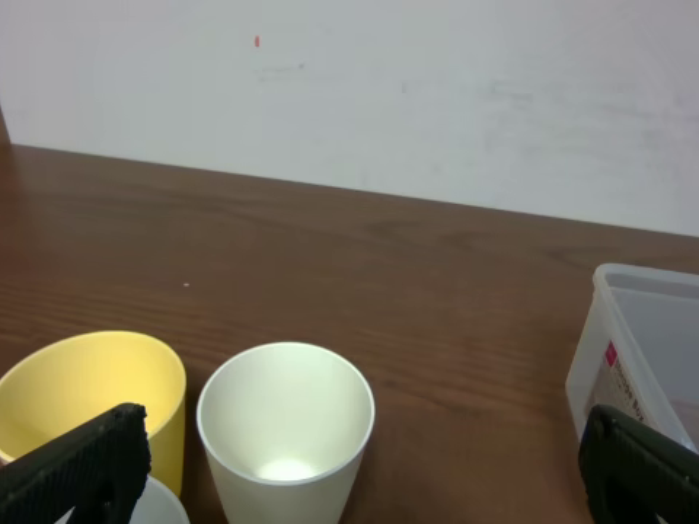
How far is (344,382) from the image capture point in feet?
0.74

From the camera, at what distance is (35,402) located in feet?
0.72

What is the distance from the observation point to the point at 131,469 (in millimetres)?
91

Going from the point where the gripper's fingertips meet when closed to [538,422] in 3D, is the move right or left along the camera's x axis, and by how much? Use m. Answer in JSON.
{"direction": "right", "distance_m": 0.126}

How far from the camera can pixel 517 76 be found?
1.678 ft

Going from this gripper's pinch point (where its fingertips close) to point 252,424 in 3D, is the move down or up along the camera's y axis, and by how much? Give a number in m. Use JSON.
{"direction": "down", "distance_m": 0.051}

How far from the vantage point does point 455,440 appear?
297 millimetres

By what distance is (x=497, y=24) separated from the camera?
488 mm

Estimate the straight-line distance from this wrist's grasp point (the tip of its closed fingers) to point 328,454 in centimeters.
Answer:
17.0

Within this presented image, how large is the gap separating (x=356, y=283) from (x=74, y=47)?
469 millimetres

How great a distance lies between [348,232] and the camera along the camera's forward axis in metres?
0.52

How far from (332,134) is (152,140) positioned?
246 mm

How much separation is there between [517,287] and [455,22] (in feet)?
0.94

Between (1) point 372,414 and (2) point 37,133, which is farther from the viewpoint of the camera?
(2) point 37,133

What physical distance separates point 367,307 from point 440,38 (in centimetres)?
30.7

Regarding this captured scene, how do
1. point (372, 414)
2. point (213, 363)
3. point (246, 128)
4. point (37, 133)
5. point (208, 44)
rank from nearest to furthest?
point (372, 414) < point (213, 363) < point (208, 44) < point (246, 128) < point (37, 133)

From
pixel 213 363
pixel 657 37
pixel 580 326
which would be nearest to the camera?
pixel 213 363

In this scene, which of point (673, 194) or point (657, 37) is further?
point (673, 194)

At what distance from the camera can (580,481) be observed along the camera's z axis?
27.8 cm

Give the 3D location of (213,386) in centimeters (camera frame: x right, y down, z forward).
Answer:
(-6.2, 5.7, 21.7)

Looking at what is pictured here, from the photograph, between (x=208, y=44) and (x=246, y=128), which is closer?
(x=208, y=44)

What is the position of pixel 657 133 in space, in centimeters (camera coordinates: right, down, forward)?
(34.6, -14.5, 52.0)

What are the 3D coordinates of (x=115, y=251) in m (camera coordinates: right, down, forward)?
(-0.222, -0.010, 0.452)

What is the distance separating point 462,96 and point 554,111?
0.342 feet

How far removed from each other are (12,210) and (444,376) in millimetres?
477

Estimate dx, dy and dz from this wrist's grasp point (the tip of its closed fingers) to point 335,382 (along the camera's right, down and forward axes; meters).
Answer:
(-0.008, 0.025, 0.137)

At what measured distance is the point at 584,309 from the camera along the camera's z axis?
0.43 m
